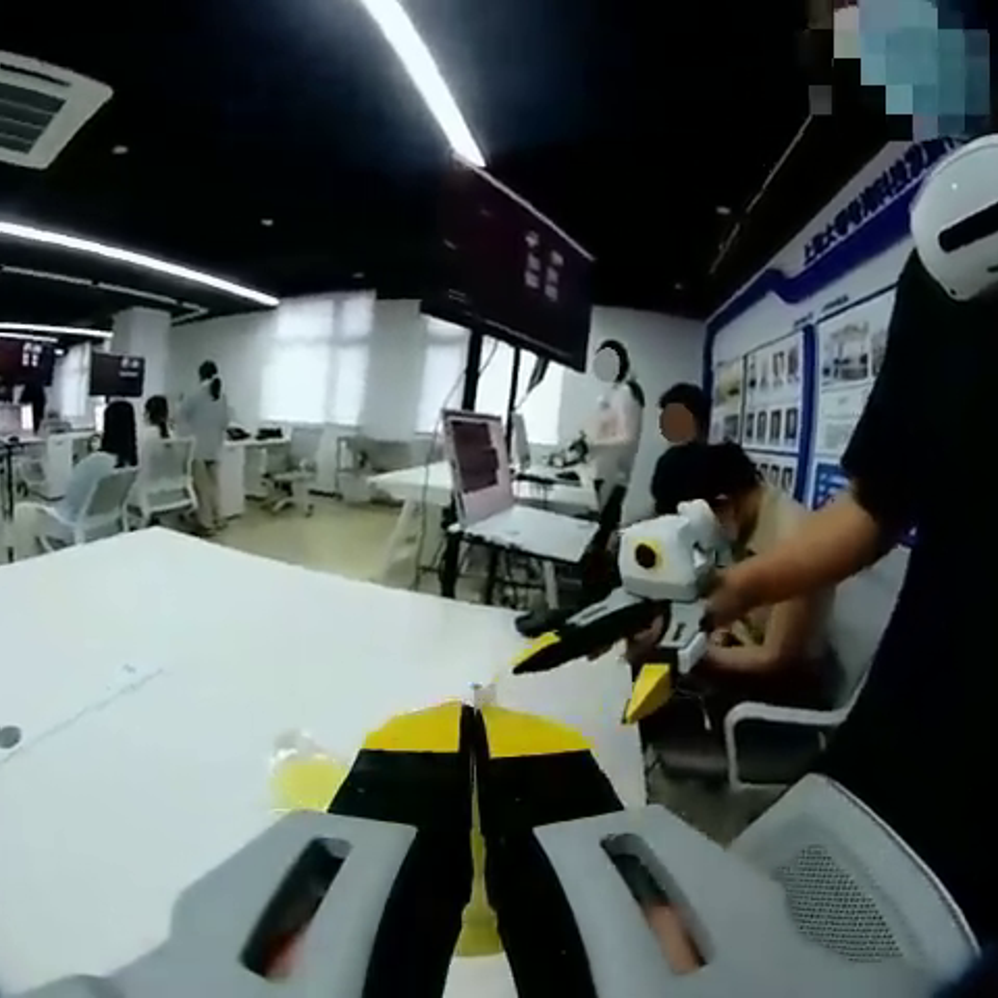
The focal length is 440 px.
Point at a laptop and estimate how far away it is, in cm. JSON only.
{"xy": [477, 448], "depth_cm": 99.1}
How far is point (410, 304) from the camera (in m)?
4.746
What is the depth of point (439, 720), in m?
0.092
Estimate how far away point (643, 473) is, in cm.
409.8
